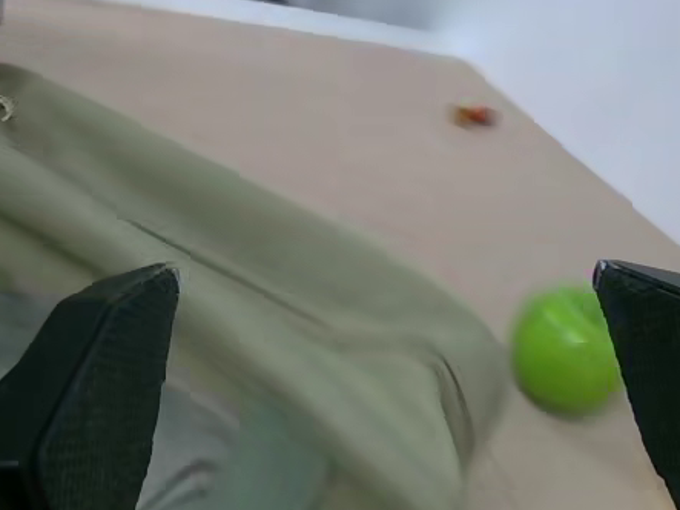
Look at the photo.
(1) Find the distance between the spot at column 634, row 354 and the camera.
Solution: Approximately 93 mm
(2) Of the spot at column 89, row 327 and the spot at column 519, row 85, which is a longer way from the camera?
Solution: The spot at column 519, row 85
(3) For this image, determine the depth of the spot at column 456, row 68.
Solution: Approximately 898 mm
(4) ok so the spot at column 102, row 476 and the spot at column 36, row 131, which one is further away from the camera in this shot
Solution: The spot at column 36, row 131
(5) Need depth of the spot at column 34, row 180 from the camera.
Solution: Approximately 175 mm
(6) What's the 3D distance the spot at column 456, row 68 to the spot at column 89, row 327?
Solution: Approximately 899 mm
